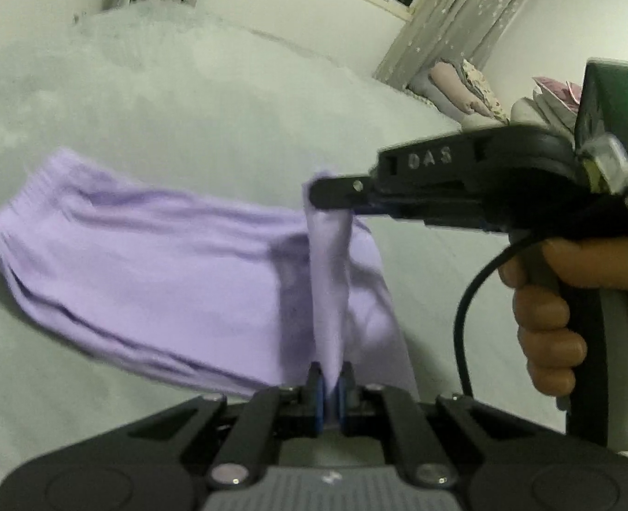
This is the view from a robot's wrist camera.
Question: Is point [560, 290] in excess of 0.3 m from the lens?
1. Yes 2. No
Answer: 2. No

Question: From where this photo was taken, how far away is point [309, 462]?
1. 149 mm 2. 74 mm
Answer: 1. 149 mm

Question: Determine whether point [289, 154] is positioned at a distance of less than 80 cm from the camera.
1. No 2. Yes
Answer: 2. Yes

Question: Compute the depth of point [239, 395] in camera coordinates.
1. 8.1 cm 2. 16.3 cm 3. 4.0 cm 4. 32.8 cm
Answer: 2. 16.3 cm

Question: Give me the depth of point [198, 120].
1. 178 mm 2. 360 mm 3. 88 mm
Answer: 2. 360 mm

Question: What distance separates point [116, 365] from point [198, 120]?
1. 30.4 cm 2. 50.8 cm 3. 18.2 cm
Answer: 1. 30.4 cm

